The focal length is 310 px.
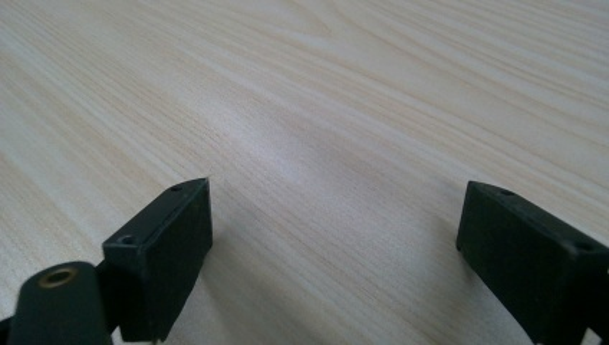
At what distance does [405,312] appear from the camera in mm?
93

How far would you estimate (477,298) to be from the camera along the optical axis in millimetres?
95

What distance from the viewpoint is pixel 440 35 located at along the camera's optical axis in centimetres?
15.4

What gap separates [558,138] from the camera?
123 mm

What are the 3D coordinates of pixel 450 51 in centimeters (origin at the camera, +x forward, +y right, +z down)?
(14.8, 7.0, -5.8)

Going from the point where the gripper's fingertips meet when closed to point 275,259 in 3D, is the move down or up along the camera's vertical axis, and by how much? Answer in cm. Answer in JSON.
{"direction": "down", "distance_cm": 2.2}

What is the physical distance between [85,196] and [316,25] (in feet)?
0.419

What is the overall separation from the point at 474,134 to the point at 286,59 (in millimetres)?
88

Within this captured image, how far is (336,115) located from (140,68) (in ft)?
0.307

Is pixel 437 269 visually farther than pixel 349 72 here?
No

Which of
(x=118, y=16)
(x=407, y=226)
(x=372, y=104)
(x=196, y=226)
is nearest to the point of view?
(x=196, y=226)

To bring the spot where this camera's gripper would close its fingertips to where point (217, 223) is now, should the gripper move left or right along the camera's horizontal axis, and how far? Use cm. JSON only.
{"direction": "left", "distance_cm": 3.9}

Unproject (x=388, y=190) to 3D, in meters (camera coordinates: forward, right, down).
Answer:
(0.113, 0.031, 0.007)

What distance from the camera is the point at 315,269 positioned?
0.100 meters

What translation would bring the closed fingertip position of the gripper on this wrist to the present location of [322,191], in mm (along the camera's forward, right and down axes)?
(1, -2, 1)

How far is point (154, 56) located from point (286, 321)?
0.429ft

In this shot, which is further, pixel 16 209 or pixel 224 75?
pixel 224 75

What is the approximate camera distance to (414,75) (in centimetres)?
14.1

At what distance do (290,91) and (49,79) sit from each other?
11.0cm

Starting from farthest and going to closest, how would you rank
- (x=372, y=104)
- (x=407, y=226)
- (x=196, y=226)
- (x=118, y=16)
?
(x=118, y=16), (x=372, y=104), (x=407, y=226), (x=196, y=226)

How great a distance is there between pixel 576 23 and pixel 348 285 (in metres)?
0.176

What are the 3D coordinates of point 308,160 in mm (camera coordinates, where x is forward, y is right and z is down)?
(119, 2, -5)

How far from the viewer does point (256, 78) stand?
0.459 ft

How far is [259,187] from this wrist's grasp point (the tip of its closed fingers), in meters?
0.025

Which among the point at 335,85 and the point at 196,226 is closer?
the point at 196,226

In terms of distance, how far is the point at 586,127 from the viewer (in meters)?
0.126

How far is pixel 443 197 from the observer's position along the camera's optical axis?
0.112 meters
